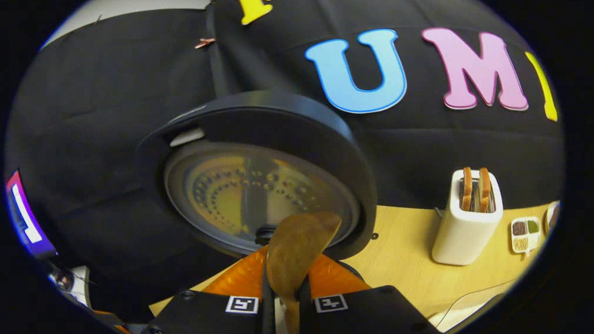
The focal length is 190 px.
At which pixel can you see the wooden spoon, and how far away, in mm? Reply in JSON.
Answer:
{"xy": [294, 254], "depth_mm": 95}

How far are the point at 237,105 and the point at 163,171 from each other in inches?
4.43

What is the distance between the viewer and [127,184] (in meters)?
0.624

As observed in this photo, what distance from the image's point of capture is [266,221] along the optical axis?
192mm

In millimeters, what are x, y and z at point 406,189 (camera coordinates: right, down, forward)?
(381, 91, 577)

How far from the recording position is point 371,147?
0.586 m

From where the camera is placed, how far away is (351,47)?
469mm

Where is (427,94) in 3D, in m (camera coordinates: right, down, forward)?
(0.391, -0.234, 0.417)

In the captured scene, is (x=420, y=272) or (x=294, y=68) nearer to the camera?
(x=420, y=272)

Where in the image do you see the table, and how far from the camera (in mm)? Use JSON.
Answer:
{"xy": [406, 257], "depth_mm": 352}

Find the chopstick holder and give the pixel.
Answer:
(465, 225)

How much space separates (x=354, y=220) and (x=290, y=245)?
0.072 metres

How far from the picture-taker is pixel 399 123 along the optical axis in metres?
0.504

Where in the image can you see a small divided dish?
(524, 235)

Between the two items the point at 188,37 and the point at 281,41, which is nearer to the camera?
the point at 281,41

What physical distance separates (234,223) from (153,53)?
120.6cm

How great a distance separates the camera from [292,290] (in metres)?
0.081

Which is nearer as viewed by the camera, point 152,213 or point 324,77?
point 324,77

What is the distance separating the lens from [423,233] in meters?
0.408

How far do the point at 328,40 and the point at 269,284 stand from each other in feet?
2.335

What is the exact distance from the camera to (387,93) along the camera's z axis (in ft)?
1.576

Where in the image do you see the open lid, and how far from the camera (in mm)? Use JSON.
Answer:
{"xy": [259, 192], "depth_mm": 155}
